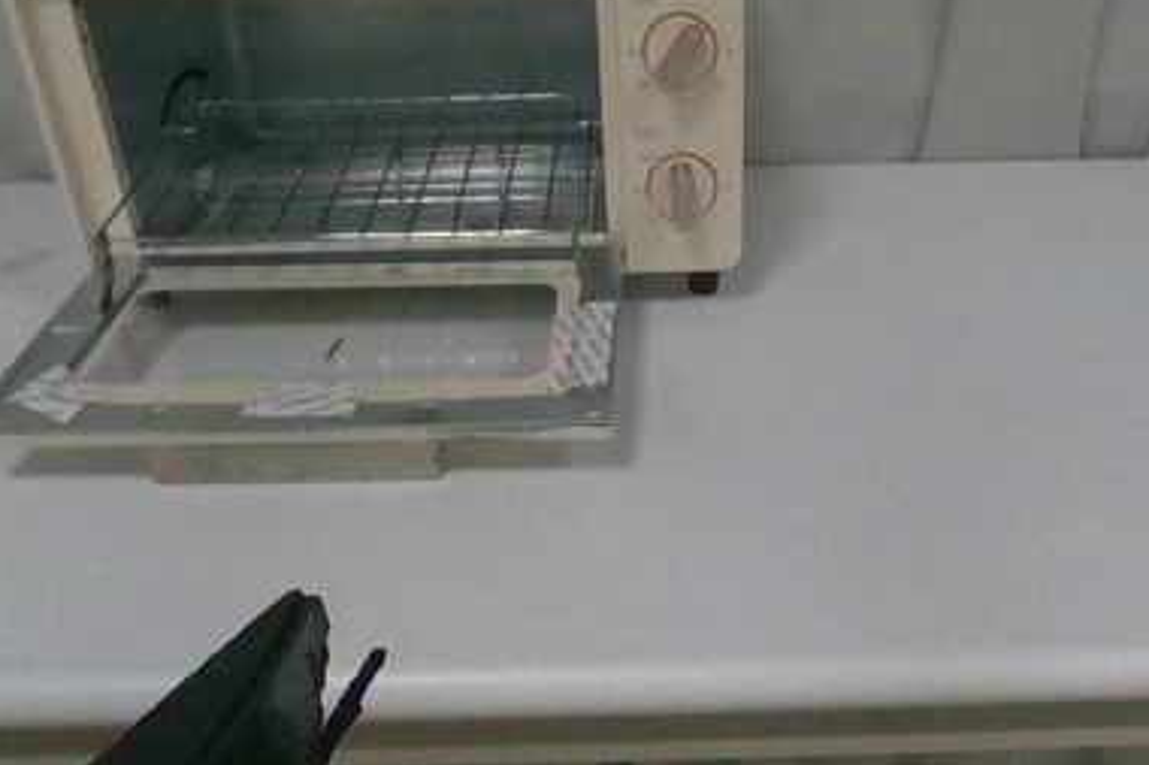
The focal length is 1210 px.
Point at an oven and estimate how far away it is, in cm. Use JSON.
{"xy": [376, 131], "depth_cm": 78.2}
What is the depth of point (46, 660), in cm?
44.7
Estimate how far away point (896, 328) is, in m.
0.66
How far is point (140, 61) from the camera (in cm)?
67.1
